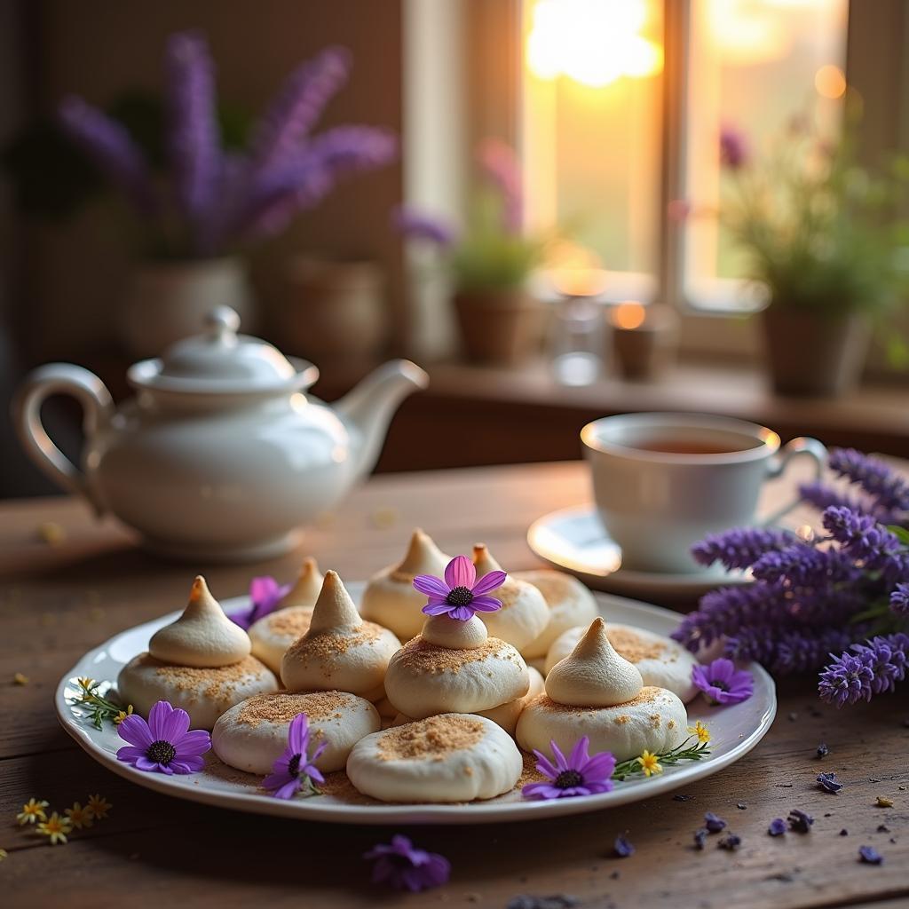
Q1. Estimate how far from the lens the lavender bunch at [219, 177] is. Answer in millimeters. Return JSON.
A1. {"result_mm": 1795}

Q2. Estimate how far from the lens the saucer is. Answer in millimeters. Return JSON.
A2. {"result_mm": 1007}

Q3. Estimate how far from the lens the white ceramic plate at [328, 807] is. Answer in millimeters. Return JSON.
A3. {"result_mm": 703}

Q4. Estimate how far from the lens the white teapot is. Answer in millimeters. Return JSON.
A4. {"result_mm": 1012}

Q5. Estimate how far from the lens the plate of meringues at [415, 693] is. Answer in millimeters. Return JSON.
A5. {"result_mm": 743}

Q6. Estimate how far from the lens the teacup is. Answer in millimeters. Return JSON.
A6. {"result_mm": 963}

